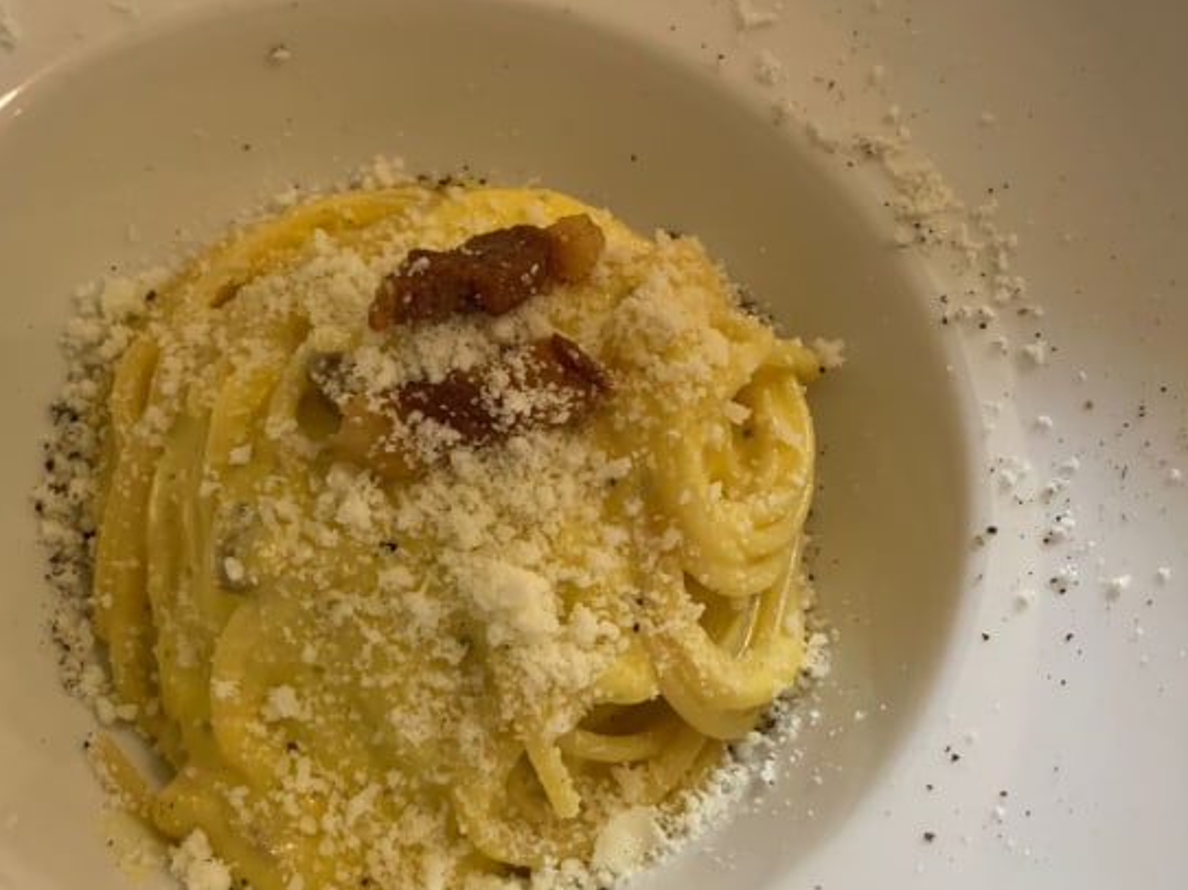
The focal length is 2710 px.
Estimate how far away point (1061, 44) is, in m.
0.394
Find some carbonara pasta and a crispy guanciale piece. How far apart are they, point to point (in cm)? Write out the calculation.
Carbonara pasta: at (441, 549), depth ~ 38.4 cm
Crispy guanciale piece: at (470, 406), depth ~ 38.7 cm
Offset in the image plane ~ 2.1 cm
Depth offset = 38.7 - 38.4 = 0.3 cm
Total distance = sqrt(offset in the image plane**2 + depth offset**2) = sqrt(2.1**2 + 0.3**2) = 2.1 cm
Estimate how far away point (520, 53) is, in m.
0.426
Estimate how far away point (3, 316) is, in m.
0.418
